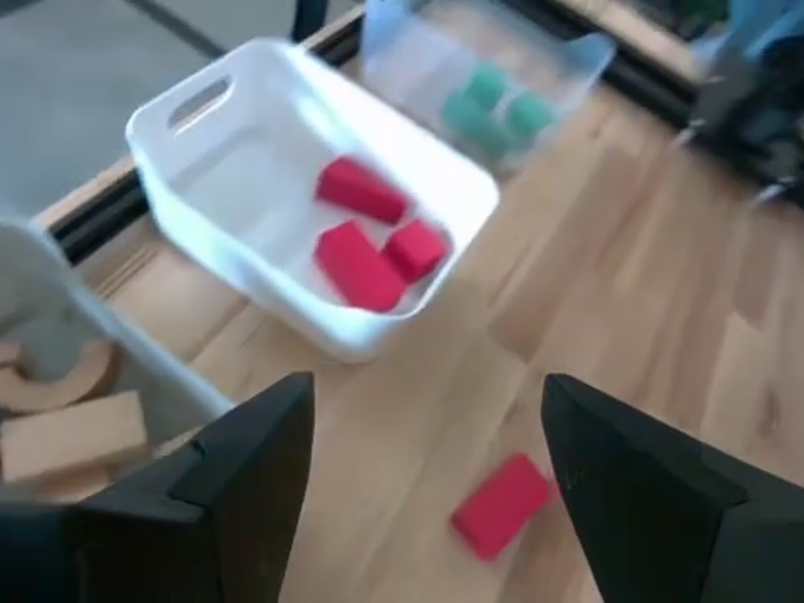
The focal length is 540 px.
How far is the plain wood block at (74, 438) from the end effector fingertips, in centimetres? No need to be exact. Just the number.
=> 23
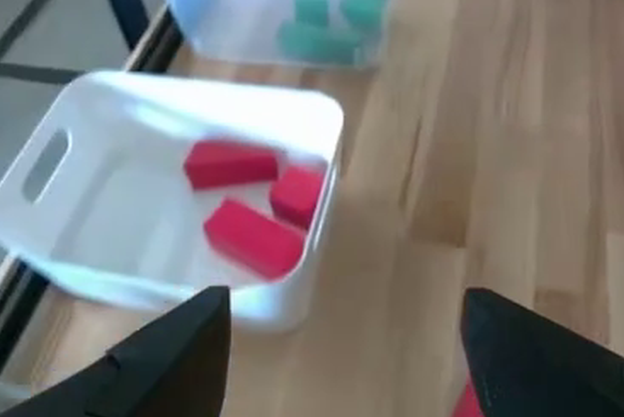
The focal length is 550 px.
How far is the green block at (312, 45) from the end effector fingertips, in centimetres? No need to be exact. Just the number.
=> 39
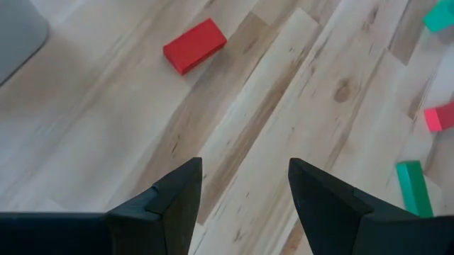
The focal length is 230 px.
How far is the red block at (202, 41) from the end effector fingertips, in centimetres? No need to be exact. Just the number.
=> 17
